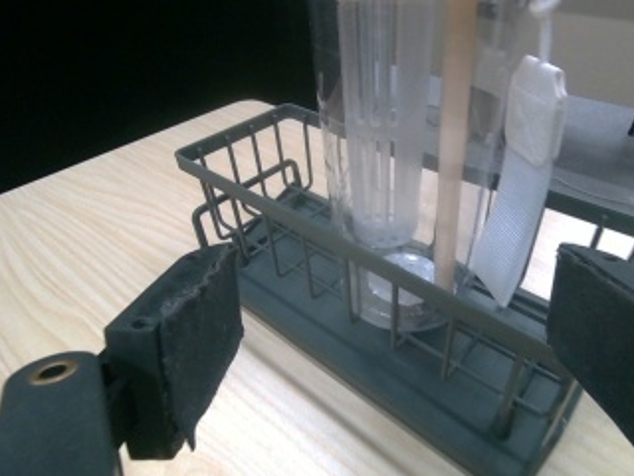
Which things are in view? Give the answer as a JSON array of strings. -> ["wire basket", "clear container", "tan stick", "white strap", "wood-grain table", "gripper fingers"]
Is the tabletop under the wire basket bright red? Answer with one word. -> No
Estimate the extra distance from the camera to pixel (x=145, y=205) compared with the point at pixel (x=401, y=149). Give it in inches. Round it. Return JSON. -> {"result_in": 10}
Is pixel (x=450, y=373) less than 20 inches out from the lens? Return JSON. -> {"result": true}
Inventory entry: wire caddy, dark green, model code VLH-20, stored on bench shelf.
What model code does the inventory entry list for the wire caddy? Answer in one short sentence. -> The model code listed is VLH-20.
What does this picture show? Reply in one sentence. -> Between two dark gripper fingers, a dark wire basket on a light wood-grain table holds a clear container, with a tan stick and a white strap also visible.
